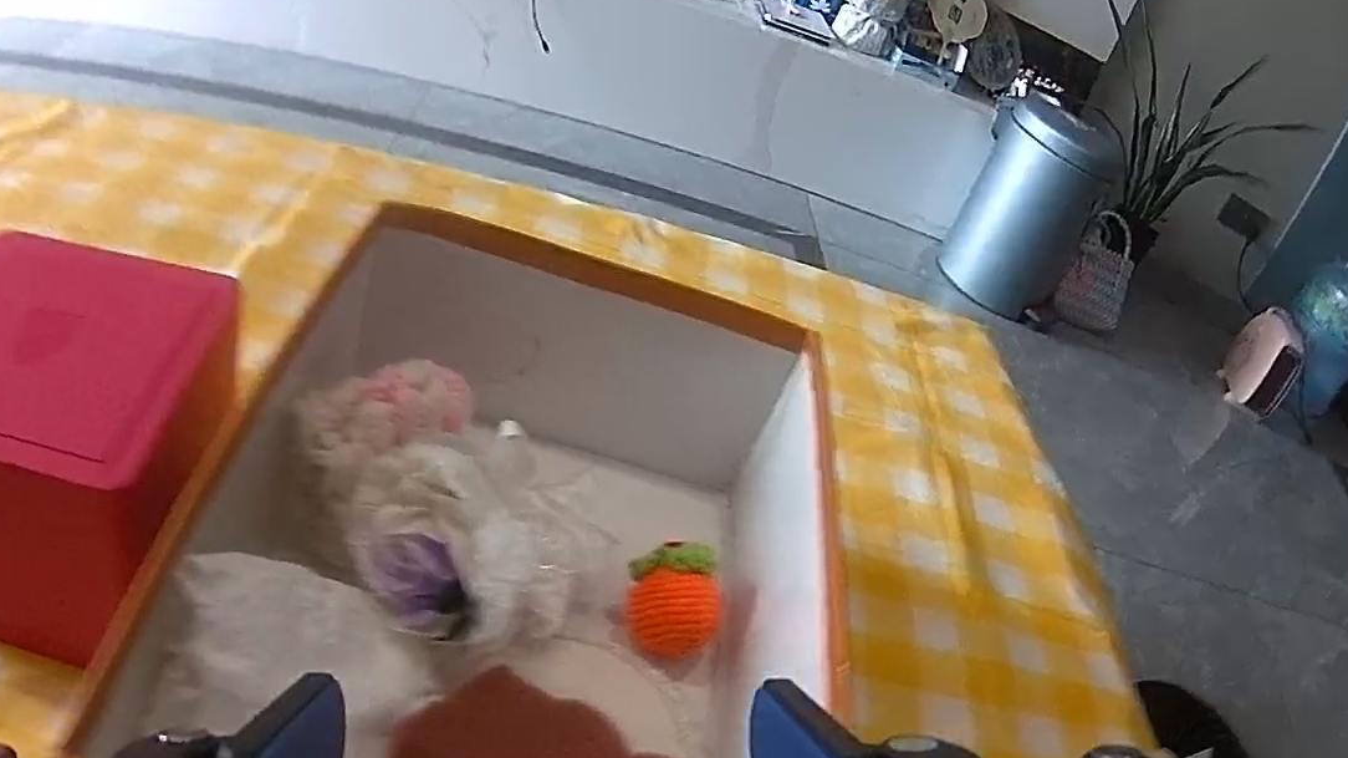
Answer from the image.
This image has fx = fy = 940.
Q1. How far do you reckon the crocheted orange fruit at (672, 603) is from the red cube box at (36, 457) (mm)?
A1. 256

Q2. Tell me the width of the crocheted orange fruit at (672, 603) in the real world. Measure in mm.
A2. 40

